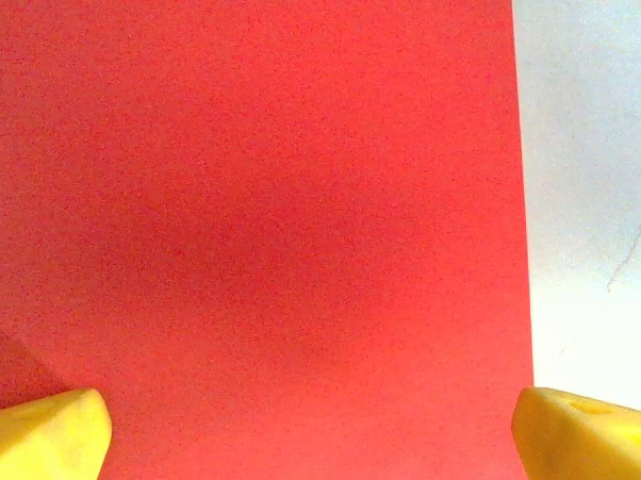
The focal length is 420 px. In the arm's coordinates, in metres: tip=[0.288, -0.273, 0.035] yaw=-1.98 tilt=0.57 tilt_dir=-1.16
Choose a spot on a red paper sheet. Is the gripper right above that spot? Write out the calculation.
Red paper sheet: at (242, 215)
Where the gripper would land: (280, 385)
Offset right in the picture: about -0.011 m
Offset up in the picture: about 0.044 m
Picture right, in the arm's axes = (cos(yaw), sin(yaw)) = (cos(-1.98), sin(-1.98)) = (-0.398, -0.917)
Picture up, in the arm's axes = (-sin(yaw), cos(yaw)) = (0.917, -0.398)
Move = offset right * picture right + offset up * picture up = -0.011 * (-0.398, -0.917) + 0.044 * (0.917, -0.398) = (0.045, -0.007) m
Goal = tip + move = (0.288, -0.273) + (0.045, -0.007) = (0.333, -0.280) m
Length of the move = sqrt(0.045^2 + (-0.007)^2) = 0.046 m
Lined up (within 0.02 m)? 0.046 >= 0.02, so no
